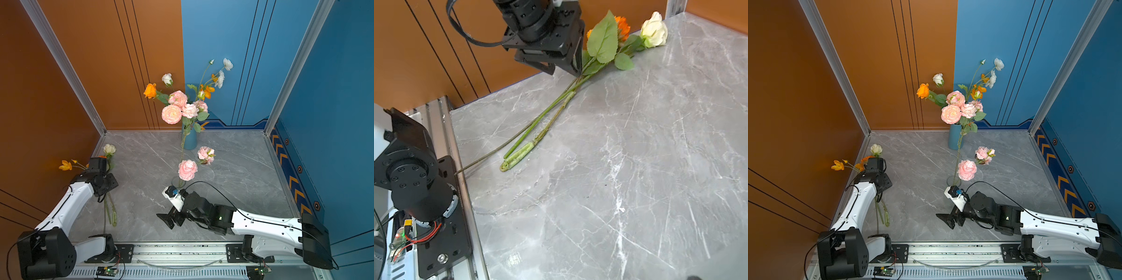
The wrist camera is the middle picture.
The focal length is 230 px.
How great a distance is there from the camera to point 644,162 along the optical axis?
363 millimetres

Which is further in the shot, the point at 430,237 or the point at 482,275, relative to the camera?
the point at 430,237

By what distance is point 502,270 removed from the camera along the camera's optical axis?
0.957ft

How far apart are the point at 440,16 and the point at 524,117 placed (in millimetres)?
261

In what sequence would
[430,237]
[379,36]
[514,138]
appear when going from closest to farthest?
1. [430,237]
2. [514,138]
3. [379,36]

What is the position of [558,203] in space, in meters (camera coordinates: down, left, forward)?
(0.091, 0.003, 0.342)

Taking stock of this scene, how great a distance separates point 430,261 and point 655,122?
1.354 feet

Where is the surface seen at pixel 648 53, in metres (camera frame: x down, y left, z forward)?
(-0.197, -0.218, 0.570)

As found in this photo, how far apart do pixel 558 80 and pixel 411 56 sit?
321 mm

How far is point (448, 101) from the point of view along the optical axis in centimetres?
60.0

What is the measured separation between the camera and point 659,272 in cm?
25.7

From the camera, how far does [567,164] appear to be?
1.270 ft

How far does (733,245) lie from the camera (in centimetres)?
26.2

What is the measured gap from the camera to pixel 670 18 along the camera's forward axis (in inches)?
26.75

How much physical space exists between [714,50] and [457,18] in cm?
58.3

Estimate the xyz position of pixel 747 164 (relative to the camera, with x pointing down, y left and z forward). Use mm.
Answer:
(35, -281, 331)

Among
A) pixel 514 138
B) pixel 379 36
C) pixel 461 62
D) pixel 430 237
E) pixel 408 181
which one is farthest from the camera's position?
pixel 461 62

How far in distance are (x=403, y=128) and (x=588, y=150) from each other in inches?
10.46

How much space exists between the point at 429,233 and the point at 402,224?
71 millimetres

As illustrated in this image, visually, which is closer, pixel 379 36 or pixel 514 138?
pixel 514 138

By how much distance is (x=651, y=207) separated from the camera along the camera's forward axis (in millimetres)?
312

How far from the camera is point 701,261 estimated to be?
0.845ft

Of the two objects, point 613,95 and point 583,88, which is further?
point 583,88
